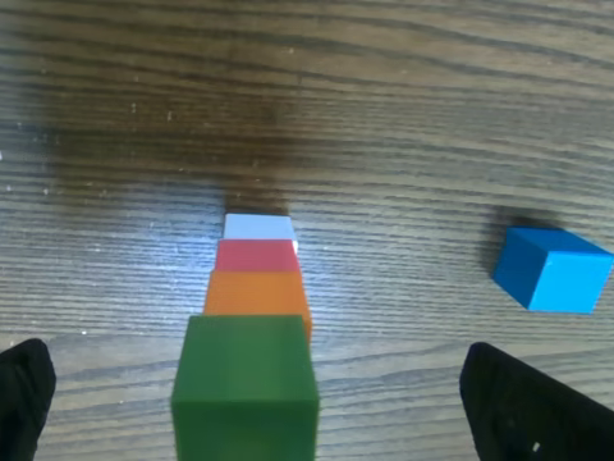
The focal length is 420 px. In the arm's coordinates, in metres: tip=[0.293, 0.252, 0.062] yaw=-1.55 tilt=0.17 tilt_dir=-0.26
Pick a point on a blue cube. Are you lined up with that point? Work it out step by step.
Blue cube: at (551, 268)
Where the gripper would land: (260, 363)
Gap right in the image ≈ 0.109 m
Gap up in the image ≈ 0.002 m
Image right, in the arm's axes = (cos(yaw), sin(yaw)) = (cos(-1.55), sin(-1.55)) = (0.021, -1.000)
Image up, in the arm's axes = (-sin(yaw), cos(yaw)) = (1.000, 0.021)
Move = gap right × image right + gap up × image up = 0.109 × (0.021, -1.000) + 0.002 × (1.000, 0.021) = (0.004, -0.109) m
Goal = tip + move = (0.293, 0.252) + (0.004, -0.109) = (0.297, 0.143) m
Length of the move = √(0.004² + (-0.109)²) = 0.109 m
Lined up (within 0.02 m)? 0.109 ≥ 0.02, so no
